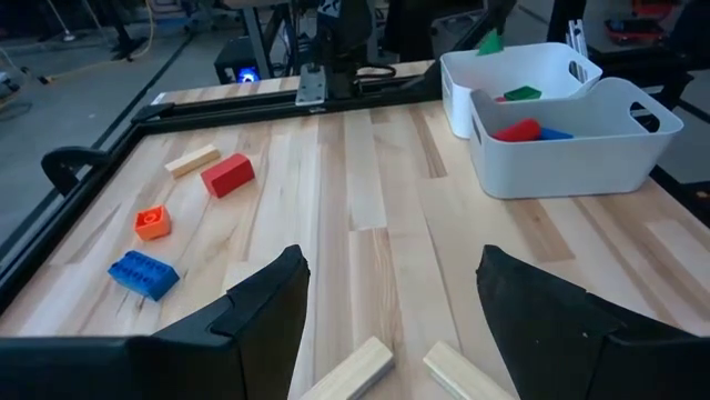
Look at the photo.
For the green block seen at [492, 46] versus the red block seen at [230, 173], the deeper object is the green block.
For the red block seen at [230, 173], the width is 4.1 cm.
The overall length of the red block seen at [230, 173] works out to 6.5 cm.
